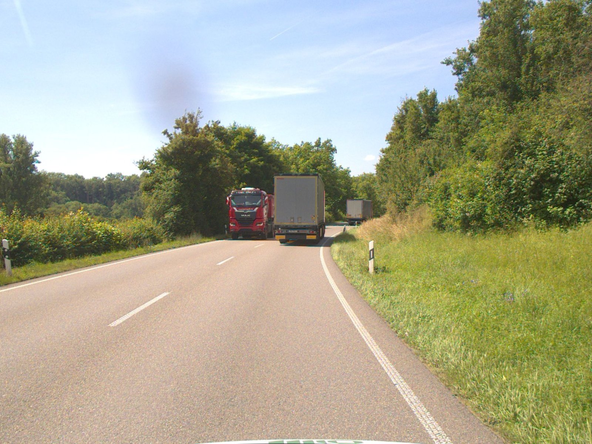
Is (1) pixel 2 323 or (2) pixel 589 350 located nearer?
(2) pixel 589 350

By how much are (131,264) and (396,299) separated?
12.2 m

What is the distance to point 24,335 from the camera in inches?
307

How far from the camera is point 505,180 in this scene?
69.7 feet

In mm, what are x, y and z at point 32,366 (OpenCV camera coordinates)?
(-2782, 1448, 6257)

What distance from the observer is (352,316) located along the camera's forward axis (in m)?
9.60

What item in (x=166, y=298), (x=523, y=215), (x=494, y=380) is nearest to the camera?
(x=494, y=380)

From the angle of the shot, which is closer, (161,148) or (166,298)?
(166,298)

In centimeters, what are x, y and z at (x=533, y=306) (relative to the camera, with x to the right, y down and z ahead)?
(358, 122, 910)

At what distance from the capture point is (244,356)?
22.1ft

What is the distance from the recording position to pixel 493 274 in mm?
13467

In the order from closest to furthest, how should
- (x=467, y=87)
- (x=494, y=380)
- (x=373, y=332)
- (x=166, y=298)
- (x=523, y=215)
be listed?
1. (x=494, y=380)
2. (x=373, y=332)
3. (x=166, y=298)
4. (x=523, y=215)
5. (x=467, y=87)

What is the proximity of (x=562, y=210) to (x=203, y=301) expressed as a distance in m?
13.7

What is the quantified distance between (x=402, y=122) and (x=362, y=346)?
223ft

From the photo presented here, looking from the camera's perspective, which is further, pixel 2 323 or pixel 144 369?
pixel 2 323

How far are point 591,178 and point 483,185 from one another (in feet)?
11.6

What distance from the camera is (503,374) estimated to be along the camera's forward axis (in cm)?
547

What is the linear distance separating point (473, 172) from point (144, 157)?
102 ft

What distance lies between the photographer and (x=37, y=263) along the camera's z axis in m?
17.4

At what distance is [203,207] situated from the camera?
167ft

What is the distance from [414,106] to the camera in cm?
6674

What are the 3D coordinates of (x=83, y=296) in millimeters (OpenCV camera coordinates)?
(-4195, 1402, 11686)

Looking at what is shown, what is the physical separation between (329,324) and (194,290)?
4.75m
